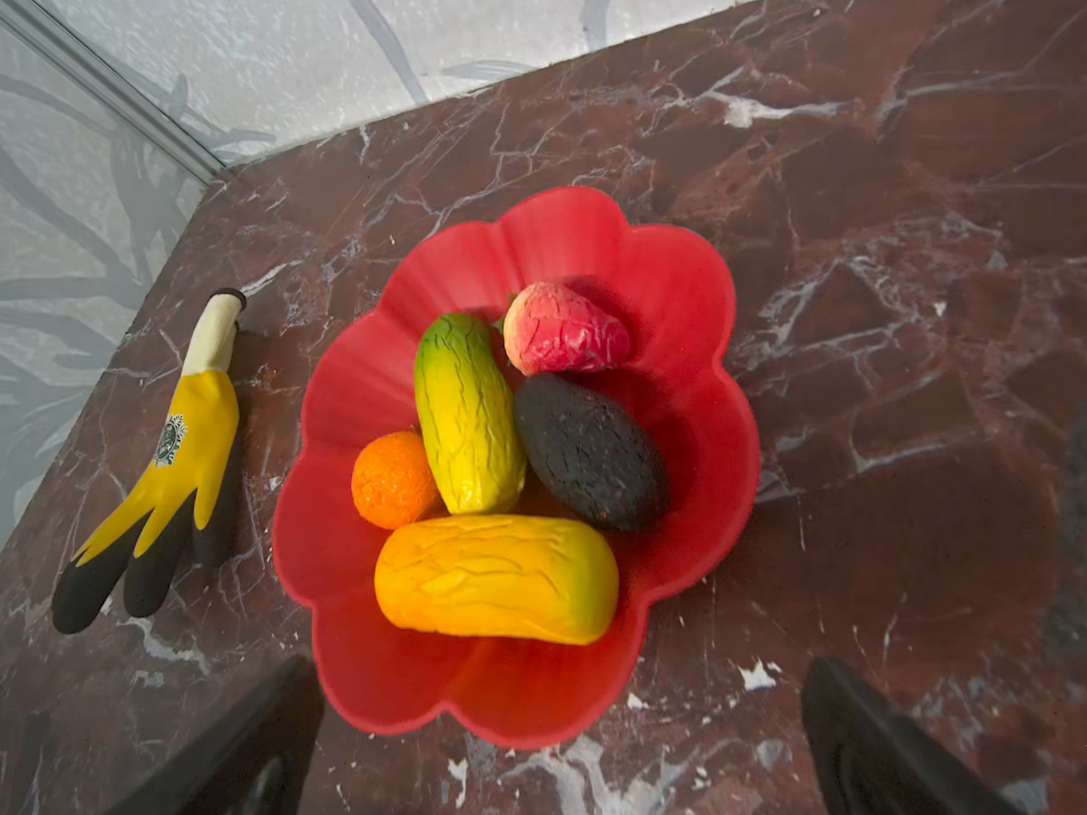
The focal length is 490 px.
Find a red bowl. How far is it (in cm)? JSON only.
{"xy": [527, 693], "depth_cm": 18.7}
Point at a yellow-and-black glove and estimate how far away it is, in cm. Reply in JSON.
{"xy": [183, 499], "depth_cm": 35.0}
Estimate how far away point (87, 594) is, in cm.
31.4
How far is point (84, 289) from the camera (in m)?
0.608
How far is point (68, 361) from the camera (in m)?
0.598
